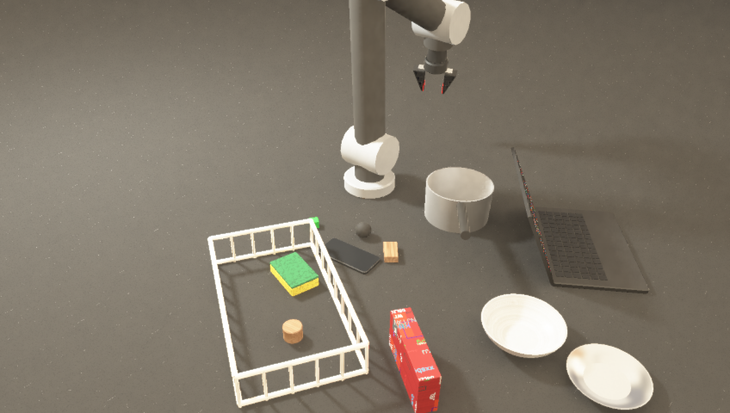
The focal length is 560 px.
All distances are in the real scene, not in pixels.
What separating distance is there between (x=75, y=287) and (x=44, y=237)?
9.38 inches

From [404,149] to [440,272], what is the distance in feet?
1.980

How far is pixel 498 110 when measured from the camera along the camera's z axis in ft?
6.654

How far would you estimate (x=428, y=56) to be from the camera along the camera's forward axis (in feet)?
5.143

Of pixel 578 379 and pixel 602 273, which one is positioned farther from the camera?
pixel 602 273

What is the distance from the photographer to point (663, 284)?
4.055 feet

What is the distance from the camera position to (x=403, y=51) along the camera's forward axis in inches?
101.92

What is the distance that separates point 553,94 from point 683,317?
1.221m

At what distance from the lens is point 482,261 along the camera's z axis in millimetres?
1294

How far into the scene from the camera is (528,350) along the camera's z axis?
1.064 meters

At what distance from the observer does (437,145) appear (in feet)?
5.859

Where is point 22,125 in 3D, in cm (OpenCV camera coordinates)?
(-115.5, -27.5, 187.4)

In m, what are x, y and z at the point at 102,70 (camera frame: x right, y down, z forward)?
(-1.098, -0.572, 2.327)

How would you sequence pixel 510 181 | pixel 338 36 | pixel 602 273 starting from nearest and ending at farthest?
pixel 602 273, pixel 510 181, pixel 338 36

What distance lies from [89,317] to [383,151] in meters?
0.782

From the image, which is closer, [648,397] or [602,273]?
[648,397]

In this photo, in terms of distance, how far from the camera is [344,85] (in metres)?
2.215

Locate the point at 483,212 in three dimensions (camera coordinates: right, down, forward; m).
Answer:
(0.294, 0.016, 1.377)

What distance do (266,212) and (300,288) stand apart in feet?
1.101

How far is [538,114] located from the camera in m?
2.007

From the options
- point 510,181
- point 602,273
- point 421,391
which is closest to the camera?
point 421,391

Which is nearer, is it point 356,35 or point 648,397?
point 648,397

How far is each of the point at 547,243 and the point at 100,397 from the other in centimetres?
100.4
